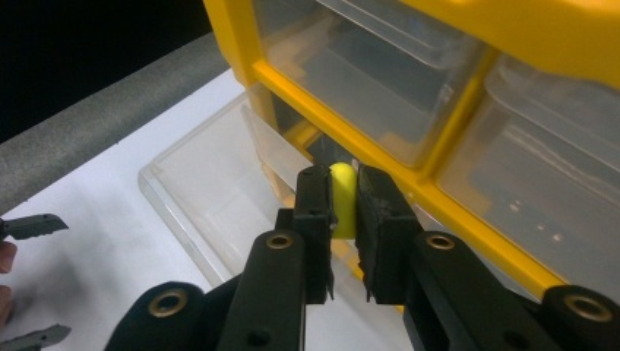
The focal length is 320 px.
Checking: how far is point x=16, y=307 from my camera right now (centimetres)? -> 34.1 cm
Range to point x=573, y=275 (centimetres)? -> 11.8 cm
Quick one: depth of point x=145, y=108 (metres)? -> 1.168 m
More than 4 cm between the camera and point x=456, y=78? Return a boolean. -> true
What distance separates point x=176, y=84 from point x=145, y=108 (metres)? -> 0.146 m
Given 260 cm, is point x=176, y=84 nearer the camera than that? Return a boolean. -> true
